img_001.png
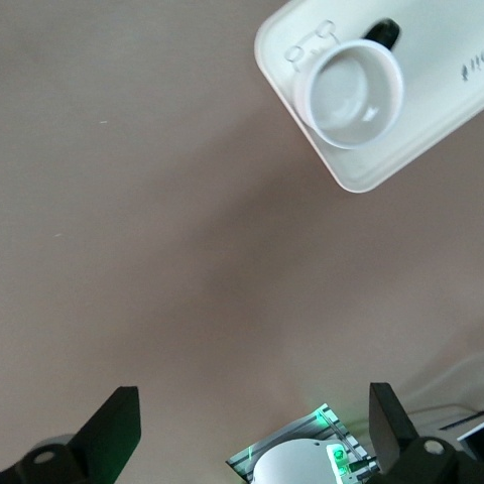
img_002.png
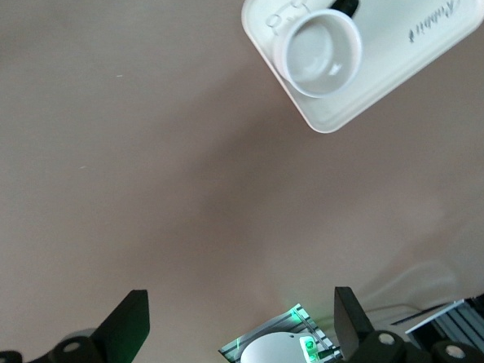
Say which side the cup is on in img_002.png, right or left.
right
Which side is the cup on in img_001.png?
right
